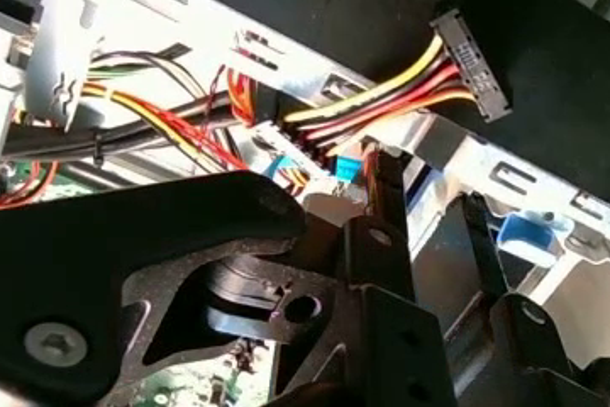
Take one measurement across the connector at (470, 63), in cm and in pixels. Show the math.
Real size ≈ 2.3 cm
Opposite edges: (444, 15), (499, 116)
Size in pixels = √((499 − 444)² + (116 − 15)²) = 115 px
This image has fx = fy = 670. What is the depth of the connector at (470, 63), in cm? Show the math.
Distance from the camera = focal length × real size ÷ size in pixels = 670 × 2.3 ÷ 115 = 13.4 cm
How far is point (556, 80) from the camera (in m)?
0.149
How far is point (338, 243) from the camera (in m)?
0.121
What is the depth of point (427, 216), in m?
0.210
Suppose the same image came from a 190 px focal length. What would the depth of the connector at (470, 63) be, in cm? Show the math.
Distance from the camera = focal length × real size ÷ size in pixels = 190 × 2.3 ÷ 115 = 3.8 cm
